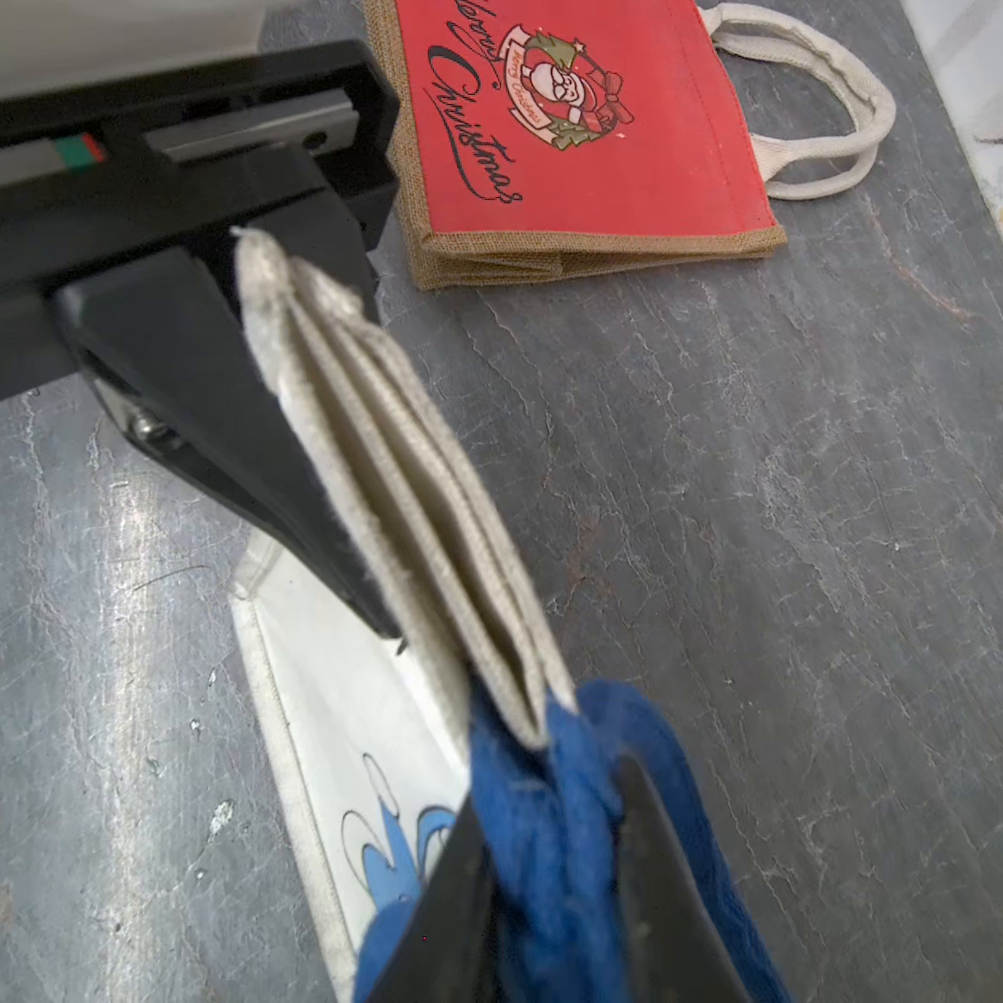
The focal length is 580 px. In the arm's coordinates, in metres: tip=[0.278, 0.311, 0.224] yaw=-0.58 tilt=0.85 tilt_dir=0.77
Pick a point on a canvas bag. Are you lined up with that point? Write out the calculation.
Canvas bag: at (400, 471)
Spot straight below the gripper: (554, 803)
Error right in the image ~ -0.028 m
Error up in the image ~ 0.045 m
Image right, in the arm's axes = (cos(yaw), sin(yaw)) = (cos(-0.58), sin(-0.58)) = (0.836, -0.548)
Image up, in the arm's axes = (-sin(yaw), cos(yaw)) = (0.548, 0.836)
Move = error right * image right + error up * image up = -0.028 * (0.836, -0.548) + 0.045 * (0.548, 0.836) = (0.001, 0.053) m
Target = tip + move = (0.278, 0.311) + (0.001, 0.053) = (0.279, 0.364) m
Distance to move = sqrt(0.001**2 + 0.053**2) = 0.053 m
Lined up (within 0.02 m)? 0.053 >= 0.02, so no
